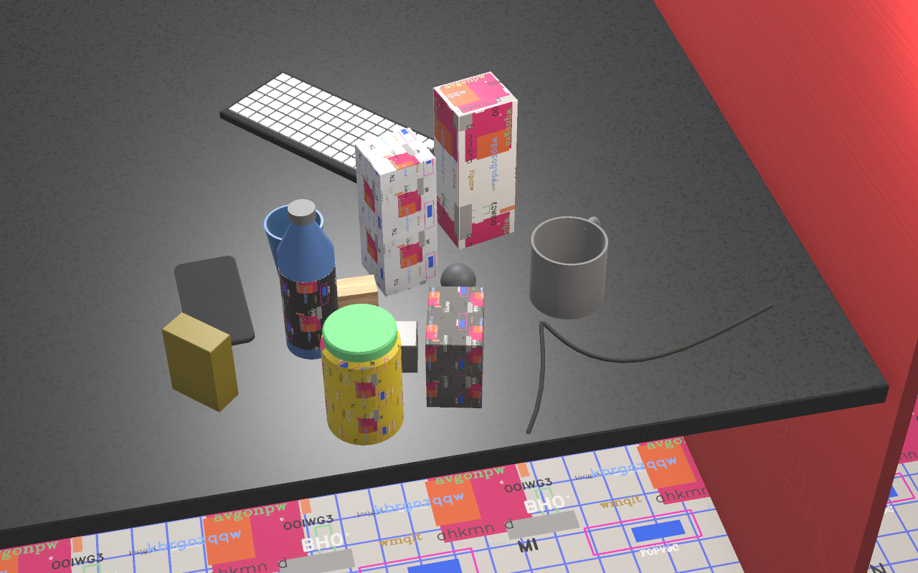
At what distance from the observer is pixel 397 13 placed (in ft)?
7.514

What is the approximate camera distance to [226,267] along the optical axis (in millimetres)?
1830

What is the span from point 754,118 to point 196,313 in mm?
792

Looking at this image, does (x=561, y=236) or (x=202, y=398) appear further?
(x=561, y=236)

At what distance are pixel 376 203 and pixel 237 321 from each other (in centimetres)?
21.8

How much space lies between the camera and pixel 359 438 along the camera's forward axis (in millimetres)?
1604

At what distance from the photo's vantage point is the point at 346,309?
157.4 cm

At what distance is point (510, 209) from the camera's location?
6.116 feet

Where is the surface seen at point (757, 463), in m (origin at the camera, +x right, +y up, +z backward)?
(0.439, -0.260, -2.193)

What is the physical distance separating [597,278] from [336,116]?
509 mm

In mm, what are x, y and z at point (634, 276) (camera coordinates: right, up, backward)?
(215, 12, -1827)

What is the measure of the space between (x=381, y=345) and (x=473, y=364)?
12.9cm

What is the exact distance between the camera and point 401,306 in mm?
1788

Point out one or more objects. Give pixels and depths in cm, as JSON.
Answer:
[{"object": "box", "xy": [475, 158], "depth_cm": 178.4}, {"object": "mug", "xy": [568, 281], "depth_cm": 173.0}]

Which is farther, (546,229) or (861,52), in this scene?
(546,229)

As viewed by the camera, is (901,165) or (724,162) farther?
(724,162)

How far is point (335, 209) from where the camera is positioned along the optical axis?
1.928 m

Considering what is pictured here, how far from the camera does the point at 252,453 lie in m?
1.610
